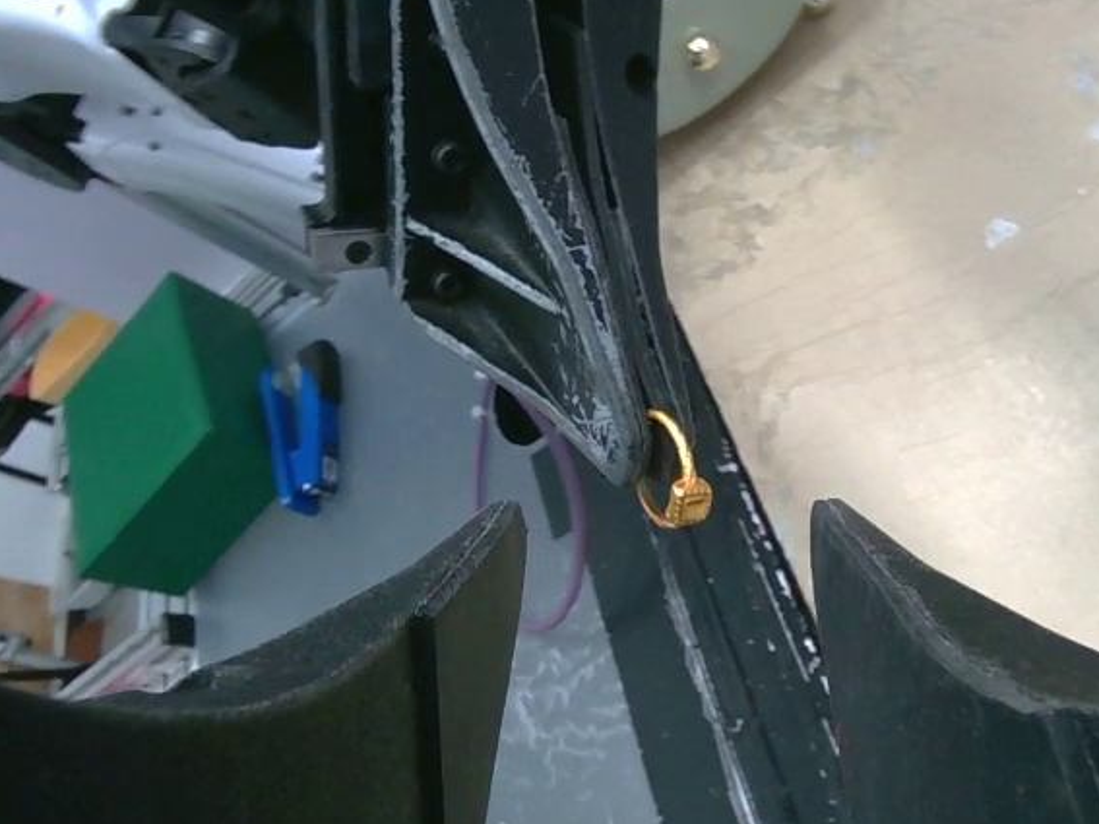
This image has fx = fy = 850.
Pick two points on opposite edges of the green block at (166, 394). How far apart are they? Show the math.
Real span ≈ 27.8 cm
Edges: (162, 284), (175, 594)
Span in pixels = √((175 - 162)² + (594 - 284)²) = 310 px
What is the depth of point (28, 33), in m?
0.330
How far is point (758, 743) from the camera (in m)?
0.409
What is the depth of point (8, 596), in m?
2.259
